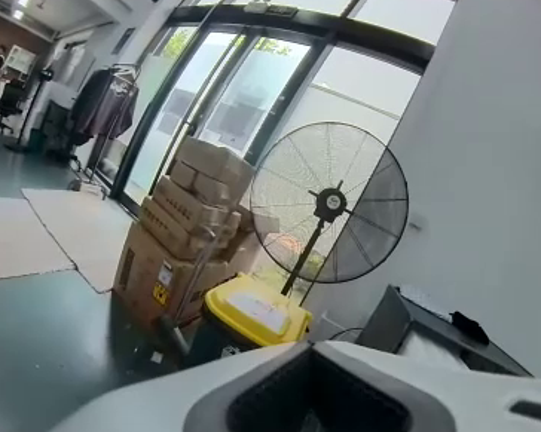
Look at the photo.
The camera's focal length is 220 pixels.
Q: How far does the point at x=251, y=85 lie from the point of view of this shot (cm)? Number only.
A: 210.4
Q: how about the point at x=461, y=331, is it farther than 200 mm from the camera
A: Yes
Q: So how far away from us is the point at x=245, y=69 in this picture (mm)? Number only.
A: 2164
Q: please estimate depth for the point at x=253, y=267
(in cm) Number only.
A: 168.3
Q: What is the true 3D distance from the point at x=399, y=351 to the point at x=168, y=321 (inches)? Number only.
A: 38.9
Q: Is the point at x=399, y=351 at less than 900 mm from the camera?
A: Yes
